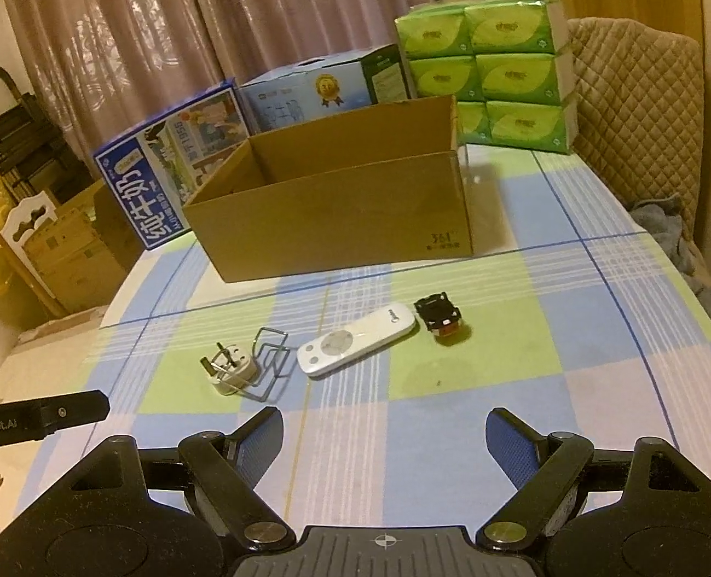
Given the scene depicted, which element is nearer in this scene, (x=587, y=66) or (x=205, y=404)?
(x=205, y=404)

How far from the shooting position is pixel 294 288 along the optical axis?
49.0 cm

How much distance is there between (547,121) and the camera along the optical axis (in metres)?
0.531

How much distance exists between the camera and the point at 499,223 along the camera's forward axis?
18.41 inches

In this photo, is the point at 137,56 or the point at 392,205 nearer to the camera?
the point at 392,205

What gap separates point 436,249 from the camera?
43.9cm

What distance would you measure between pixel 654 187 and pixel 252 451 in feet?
3.054

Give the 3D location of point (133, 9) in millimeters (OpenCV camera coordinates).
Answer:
(-934, -1160, 1207)

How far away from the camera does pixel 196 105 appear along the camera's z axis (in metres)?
0.586

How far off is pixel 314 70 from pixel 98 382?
552mm

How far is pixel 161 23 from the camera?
1272 mm

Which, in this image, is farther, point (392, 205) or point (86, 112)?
point (86, 112)

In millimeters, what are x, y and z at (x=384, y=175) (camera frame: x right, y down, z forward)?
(27, -110, 389)

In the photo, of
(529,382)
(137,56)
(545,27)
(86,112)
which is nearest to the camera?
(529,382)

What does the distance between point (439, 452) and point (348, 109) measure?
0.515 meters

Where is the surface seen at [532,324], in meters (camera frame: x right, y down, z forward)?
(0.157, 0.031, 0.341)

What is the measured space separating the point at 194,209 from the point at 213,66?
1.274 meters

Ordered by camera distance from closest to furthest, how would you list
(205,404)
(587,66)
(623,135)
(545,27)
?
(205,404), (545,27), (587,66), (623,135)

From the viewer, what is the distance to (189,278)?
591 millimetres

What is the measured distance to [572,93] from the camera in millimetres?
521

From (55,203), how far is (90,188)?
32.5 cm

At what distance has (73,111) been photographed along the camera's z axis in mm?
1504

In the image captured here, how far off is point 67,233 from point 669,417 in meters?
1.504
